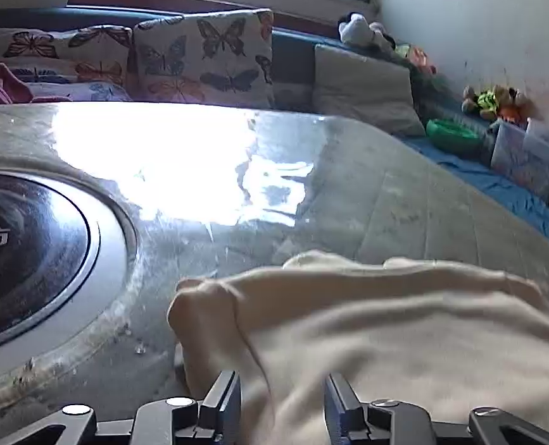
I need to know if pixel x=145, y=212 is closer than 15 cm to the camera. (yes/no) Answer: No.
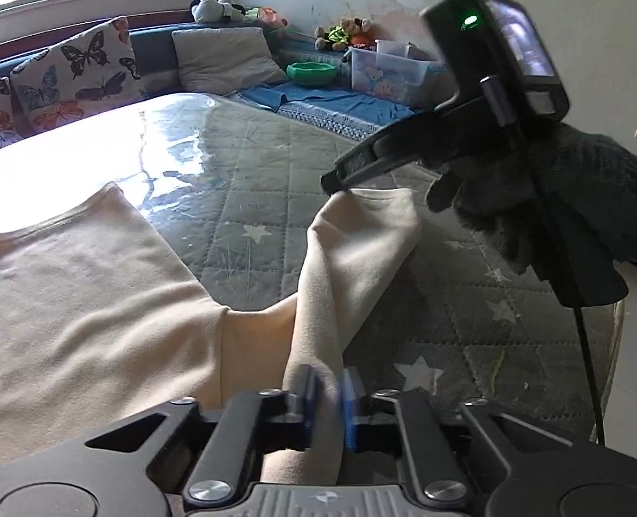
I need to know if pixel x=603, y=120 is closer than 90 cm to the camera. (yes/no) Answer: No.
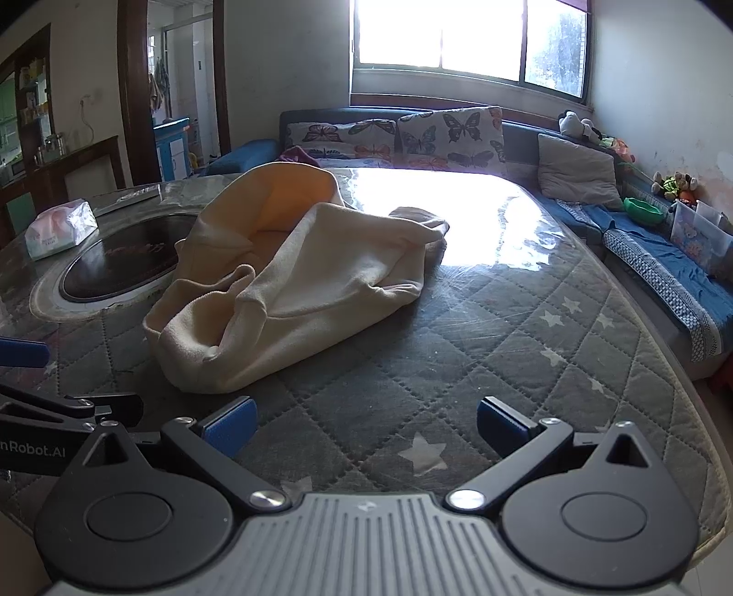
I need to know if pixel x=525, y=320 is closer than 50 cm to the camera. (yes/no) Answer: Yes.
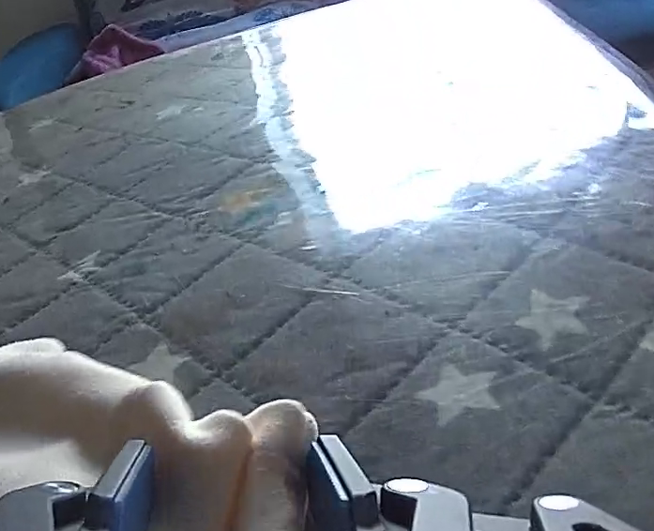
I need to know if pixel x=40, y=208 is closer than 20 cm to the camera. (yes/no) Answer: No.
